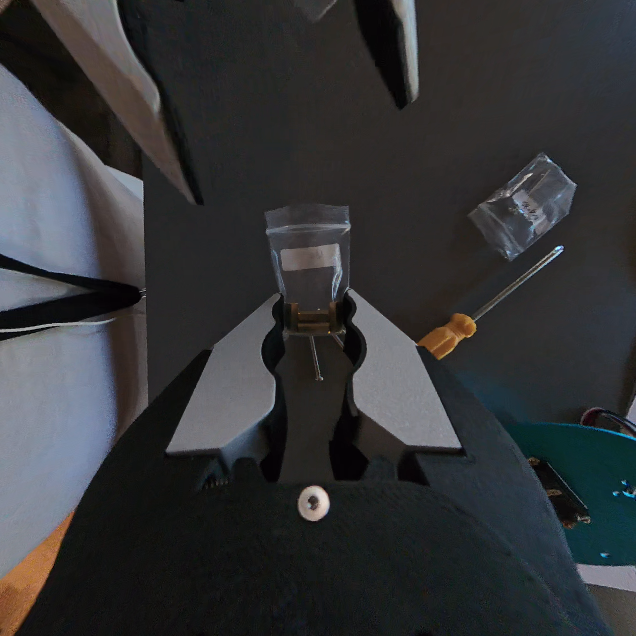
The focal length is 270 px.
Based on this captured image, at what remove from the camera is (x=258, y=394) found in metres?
0.077

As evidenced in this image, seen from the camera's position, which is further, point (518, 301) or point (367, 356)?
point (518, 301)

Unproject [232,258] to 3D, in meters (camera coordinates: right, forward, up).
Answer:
(-0.055, 0.173, 0.039)

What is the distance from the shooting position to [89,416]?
173 millimetres

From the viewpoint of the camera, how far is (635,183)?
0.176 m

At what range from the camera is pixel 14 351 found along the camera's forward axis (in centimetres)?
13.8

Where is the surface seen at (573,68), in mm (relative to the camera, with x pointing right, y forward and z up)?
(161, 168, 157)

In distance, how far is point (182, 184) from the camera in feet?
0.282

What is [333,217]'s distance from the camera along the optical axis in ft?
0.382

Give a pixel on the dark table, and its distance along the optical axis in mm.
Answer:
[344, 155], 169 mm

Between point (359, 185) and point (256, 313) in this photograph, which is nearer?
point (256, 313)

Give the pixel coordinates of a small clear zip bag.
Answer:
(309, 254)

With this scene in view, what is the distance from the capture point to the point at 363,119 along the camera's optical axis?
16.7 cm

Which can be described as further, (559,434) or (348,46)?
(348,46)

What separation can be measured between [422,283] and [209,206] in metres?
0.147

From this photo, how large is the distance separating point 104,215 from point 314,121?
0.161 m

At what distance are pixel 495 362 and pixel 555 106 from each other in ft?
0.553

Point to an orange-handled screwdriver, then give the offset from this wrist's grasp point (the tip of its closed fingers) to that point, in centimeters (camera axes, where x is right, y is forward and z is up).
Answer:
(447,335), offset (8.3, 1.3, -2.4)

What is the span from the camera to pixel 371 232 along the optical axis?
174 mm

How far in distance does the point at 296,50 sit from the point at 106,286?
192 millimetres
